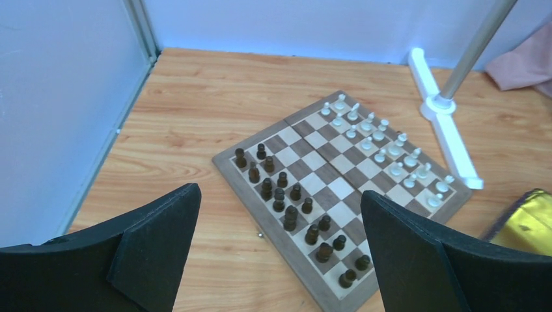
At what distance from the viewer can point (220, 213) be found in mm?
412

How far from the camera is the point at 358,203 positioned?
40.3cm

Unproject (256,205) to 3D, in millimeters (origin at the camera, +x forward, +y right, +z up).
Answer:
(395, -35, -65)

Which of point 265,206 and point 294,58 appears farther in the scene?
point 294,58

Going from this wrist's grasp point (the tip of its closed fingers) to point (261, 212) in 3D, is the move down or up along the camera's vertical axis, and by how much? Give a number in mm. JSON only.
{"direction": "down", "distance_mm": 56}

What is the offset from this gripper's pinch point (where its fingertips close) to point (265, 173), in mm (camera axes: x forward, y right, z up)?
(278, -22, -3)

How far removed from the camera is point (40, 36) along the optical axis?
371mm

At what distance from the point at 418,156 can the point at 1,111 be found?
572 millimetres

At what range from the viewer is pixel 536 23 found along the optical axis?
0.58 metres

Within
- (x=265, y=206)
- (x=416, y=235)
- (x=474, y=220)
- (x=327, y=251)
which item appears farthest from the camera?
(x=474, y=220)

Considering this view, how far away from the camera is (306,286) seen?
1.097ft

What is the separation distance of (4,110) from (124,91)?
0.25m

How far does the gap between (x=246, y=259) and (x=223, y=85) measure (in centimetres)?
35.9

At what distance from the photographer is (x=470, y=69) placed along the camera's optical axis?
465 mm

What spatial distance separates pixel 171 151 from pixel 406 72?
1.737 feet

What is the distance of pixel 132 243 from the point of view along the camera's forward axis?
8.4cm

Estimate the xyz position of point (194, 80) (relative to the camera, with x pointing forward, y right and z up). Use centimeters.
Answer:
(58.5, -18.1, 16.4)

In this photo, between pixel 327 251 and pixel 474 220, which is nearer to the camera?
pixel 327 251

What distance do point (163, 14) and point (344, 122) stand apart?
0.46 m

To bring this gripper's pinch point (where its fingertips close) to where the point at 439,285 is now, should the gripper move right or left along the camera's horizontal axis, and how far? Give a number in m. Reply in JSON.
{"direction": "right", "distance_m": 0.044}

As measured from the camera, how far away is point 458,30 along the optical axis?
0.61 metres

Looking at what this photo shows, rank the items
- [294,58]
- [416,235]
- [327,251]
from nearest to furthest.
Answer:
[416,235] < [327,251] < [294,58]

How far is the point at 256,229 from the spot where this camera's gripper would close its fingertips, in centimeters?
26.6

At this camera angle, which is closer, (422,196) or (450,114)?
(422,196)

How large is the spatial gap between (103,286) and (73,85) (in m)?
0.48

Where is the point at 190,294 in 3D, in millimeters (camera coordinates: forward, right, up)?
(346, -112, -168)

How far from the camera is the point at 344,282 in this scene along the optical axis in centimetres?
33.1
